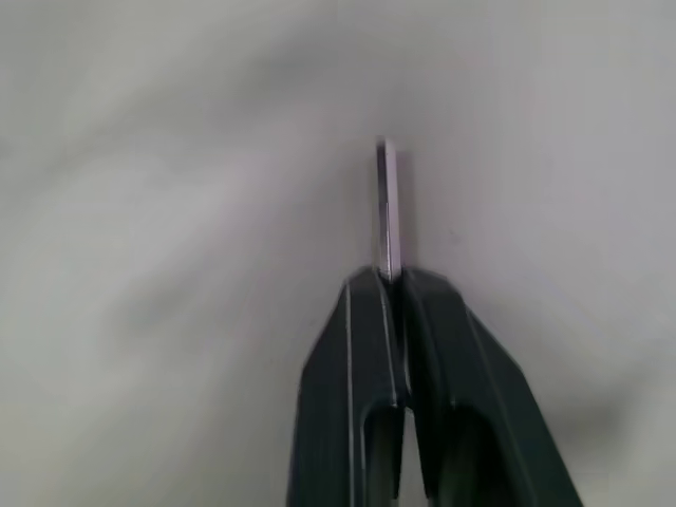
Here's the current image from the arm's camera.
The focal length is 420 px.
**Need depth of the surface at (x=99, y=345) from the camera. Answer in cm. Reply in plain English.**
From the lens, the surface at (x=99, y=345) is about 9.5 cm away.

**I need the actual distance from the loose hex key at (x=385, y=211) to the surface at (x=313, y=194), not the on-screen one. Answer in cm. Reply in plain English.**
Straight-line distance, the loose hex key at (x=385, y=211) to the surface at (x=313, y=194): 1.8 cm.

**What depth would a depth sensor at the camera report for the loose hex key at (x=385, y=211) in cm? Reply in plain English.**
The camera is separated from the loose hex key at (x=385, y=211) by 10.0 cm.

